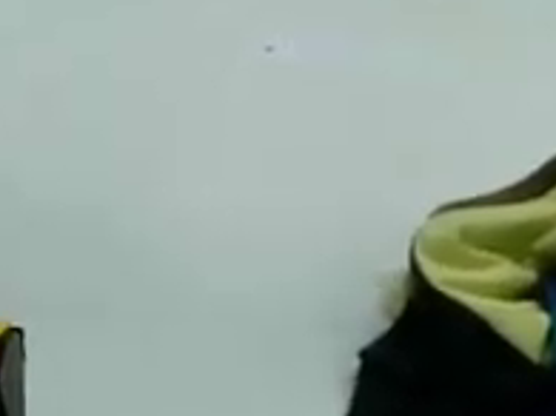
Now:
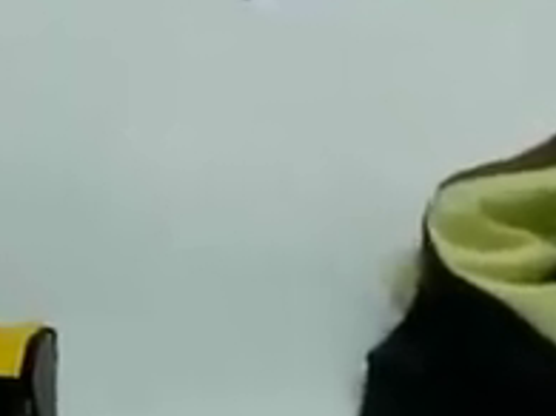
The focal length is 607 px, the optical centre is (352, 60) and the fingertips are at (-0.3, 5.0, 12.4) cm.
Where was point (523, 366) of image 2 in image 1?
[493, 367]
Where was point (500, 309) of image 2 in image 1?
[475, 320]
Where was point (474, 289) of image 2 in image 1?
[454, 302]
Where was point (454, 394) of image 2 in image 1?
[431, 388]
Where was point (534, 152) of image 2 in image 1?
[512, 188]
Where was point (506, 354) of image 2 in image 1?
[479, 357]
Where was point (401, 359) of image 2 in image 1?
[389, 359]
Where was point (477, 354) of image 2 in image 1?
[454, 357]
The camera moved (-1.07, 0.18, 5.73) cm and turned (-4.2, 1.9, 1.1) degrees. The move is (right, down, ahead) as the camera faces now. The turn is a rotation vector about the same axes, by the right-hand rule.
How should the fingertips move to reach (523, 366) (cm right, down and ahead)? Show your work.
Match in image 1: (493, 367)
Lens distortion: noticeable, but triangulation still works here
Corrected for the turn = (493, 367) rotated by (4.2, -1.9, -1.1) degrees = (473, 309)
Shift in y = 309 - 366 = -57 px
Pixels from centre = 309 - 60 = 249 px
Depth = (focal length · move down - pixels from centre · move ahead) / shift = (607 · 0.18 - 249 · 5.73) / (-57) = (109.26 - 1426.77) / (-57) = -1317.51 / (-57) = 23.1 cm
Right of the camera ≈ 7.4 cm
Down from the camera ≈ 13.2 cm
From the fingertips = (right, down, depth) - fingertips = (7.4, 13.2, 23.1) - (-0.3, 5.0, 12.4) = (7.7, 8.2, 10.7) cm
Would closing now pinch that exact spot? no
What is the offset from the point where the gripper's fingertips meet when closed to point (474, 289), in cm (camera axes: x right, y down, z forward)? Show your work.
Match in image 1: (454, 302)
Lens distortion: noticeable, but triangulation still works here
Corrected for the turn = (454, 302) rotated by (4.2, -1.9, -1.1) degrees = (435, 249)
Shift in y = 249 - 289 = -40 px
Pixels from centre = 249 - 60 = 189 px
Depth = (focal length · move down - pixels from centre · move ahead) / shift = (607 · 0.18 - 189 · 5.73) / (-40) = (109.26 - 1082.97) / (-40) = -973.71 / (-40) = 24.3 cm
Right of the camera ≈ 5.2 cm
Down from the camera ≈ 9.8 cm
From the fingertips = (right, down, depth) - fingertips = (5.2, 9.8, 24.3) - (-0.3, 5.0, 12.4) = (5.5, 4.8, 11.9) cm
Would closing now pinch that exact spot? no
